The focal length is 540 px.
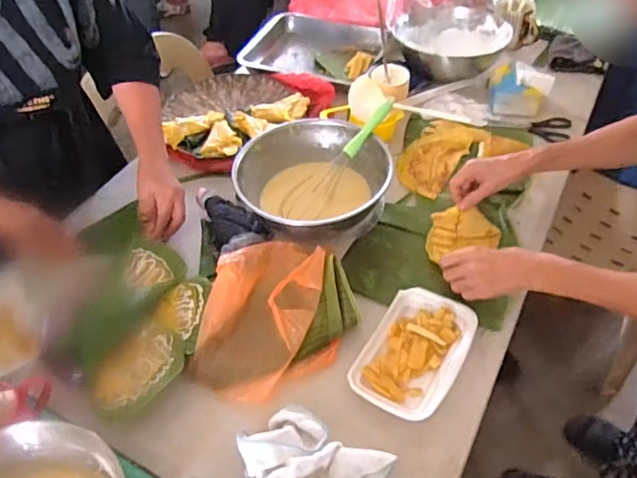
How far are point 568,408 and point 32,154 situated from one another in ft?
4.47

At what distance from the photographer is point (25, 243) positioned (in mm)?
821

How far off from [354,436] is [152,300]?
332 millimetres

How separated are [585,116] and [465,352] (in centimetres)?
63.1

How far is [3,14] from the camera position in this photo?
2.363 ft

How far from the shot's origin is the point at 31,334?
0.82 m

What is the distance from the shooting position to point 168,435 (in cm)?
67.7

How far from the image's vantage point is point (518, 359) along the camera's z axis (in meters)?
1.44

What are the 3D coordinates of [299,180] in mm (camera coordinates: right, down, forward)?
(-32, -100, 914)

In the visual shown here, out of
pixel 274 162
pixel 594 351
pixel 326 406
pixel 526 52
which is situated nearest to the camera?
pixel 326 406

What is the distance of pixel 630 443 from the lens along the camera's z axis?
1230mm

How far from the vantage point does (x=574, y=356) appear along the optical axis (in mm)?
1417

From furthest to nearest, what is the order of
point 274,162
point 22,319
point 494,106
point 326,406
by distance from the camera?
point 494,106, point 274,162, point 22,319, point 326,406

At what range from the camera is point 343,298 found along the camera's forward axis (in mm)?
730

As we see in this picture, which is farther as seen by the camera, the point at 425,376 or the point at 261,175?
the point at 261,175

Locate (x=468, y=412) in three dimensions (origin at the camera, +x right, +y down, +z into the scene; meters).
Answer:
(0.185, 0.215, 0.662)

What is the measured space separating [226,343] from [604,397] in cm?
114.1

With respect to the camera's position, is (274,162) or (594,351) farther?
(594,351)

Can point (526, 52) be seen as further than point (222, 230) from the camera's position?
Yes

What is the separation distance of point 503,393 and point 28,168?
1.23 meters

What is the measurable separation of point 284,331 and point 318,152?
0.36 m

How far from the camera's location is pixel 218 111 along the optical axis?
112.1 centimetres

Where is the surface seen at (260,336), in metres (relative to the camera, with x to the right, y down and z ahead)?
(-0.077, 0.130, 0.708)
